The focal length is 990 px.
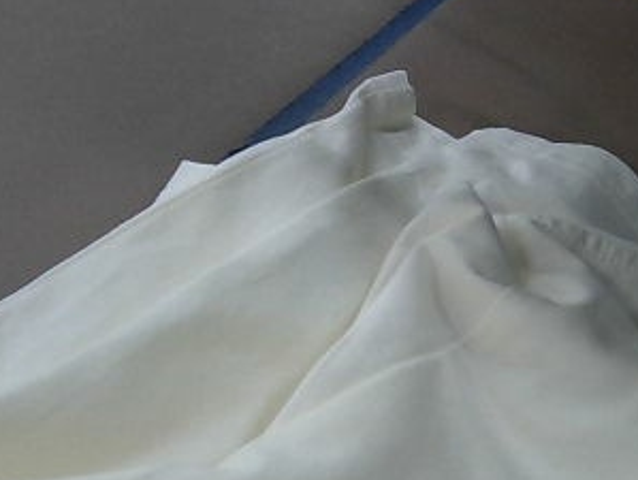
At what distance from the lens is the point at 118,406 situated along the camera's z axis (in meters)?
0.256

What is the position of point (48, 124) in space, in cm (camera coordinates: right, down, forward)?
(-9.1, -3.9, 35.0)

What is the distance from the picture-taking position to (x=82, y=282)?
0.287 meters

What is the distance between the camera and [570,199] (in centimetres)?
35.5

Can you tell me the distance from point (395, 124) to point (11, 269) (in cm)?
15.0

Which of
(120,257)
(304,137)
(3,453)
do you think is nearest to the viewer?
(3,453)

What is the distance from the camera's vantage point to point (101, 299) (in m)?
0.284

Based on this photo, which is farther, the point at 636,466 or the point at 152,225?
the point at 152,225

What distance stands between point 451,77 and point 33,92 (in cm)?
16.6

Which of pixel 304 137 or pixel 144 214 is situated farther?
pixel 304 137

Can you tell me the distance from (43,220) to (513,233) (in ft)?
0.490

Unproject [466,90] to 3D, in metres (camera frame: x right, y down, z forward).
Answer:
(0.062, -0.063, 0.415)

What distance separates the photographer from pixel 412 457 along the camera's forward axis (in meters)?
0.259

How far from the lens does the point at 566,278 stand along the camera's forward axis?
31.4 centimetres

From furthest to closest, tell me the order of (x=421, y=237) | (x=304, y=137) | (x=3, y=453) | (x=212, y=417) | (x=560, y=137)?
(x=560, y=137)
(x=304, y=137)
(x=421, y=237)
(x=212, y=417)
(x=3, y=453)

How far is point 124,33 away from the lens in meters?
0.397

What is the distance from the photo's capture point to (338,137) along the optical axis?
1.143ft

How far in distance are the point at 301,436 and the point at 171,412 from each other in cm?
3.4

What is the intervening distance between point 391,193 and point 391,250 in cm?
2.5

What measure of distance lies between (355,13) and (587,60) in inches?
4.30

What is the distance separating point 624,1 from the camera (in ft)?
1.651

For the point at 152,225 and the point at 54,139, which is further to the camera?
the point at 54,139

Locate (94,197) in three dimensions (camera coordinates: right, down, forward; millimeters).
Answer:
(-71, -13, 329)
